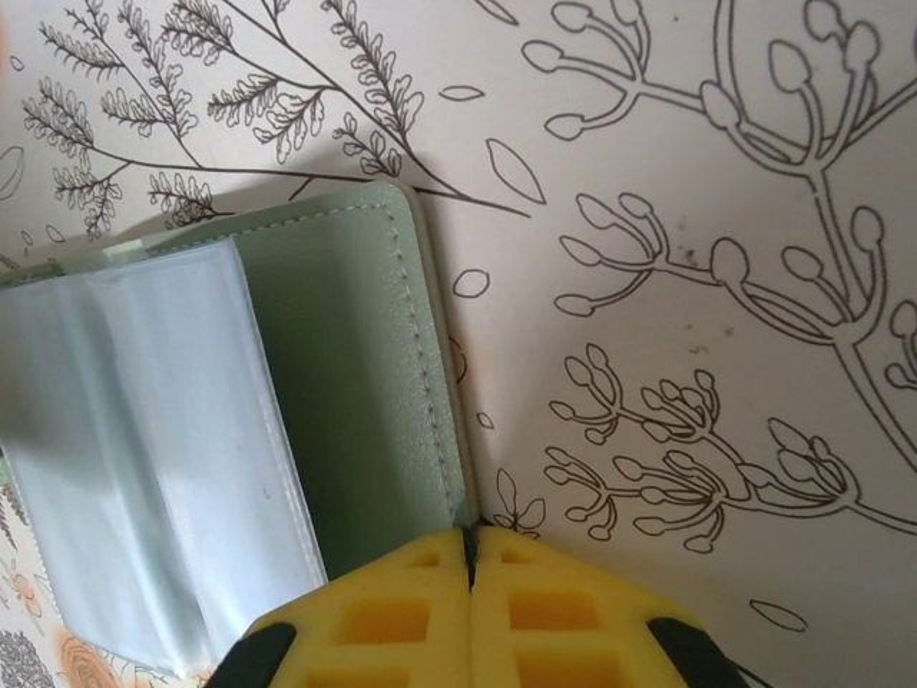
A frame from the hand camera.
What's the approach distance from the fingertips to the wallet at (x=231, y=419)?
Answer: 0.4 inches
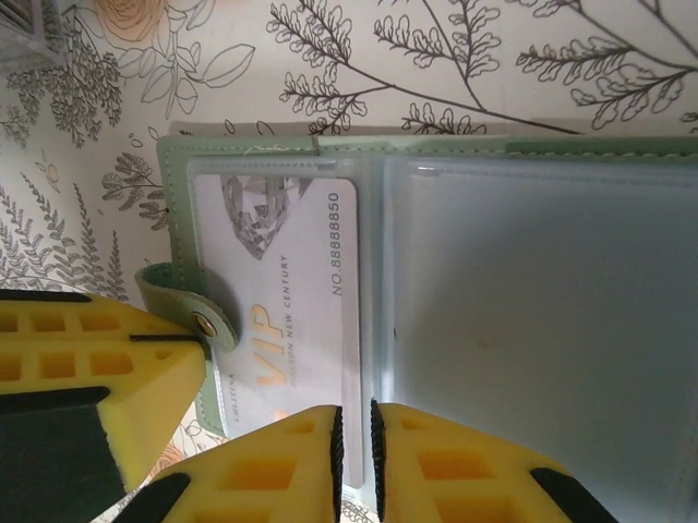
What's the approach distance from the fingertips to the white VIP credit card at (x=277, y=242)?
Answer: 1.3 inches
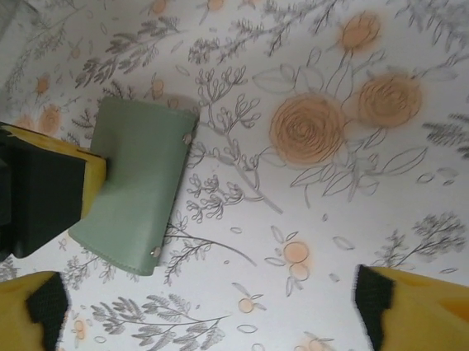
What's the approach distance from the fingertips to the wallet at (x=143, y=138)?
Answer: 4.8 inches
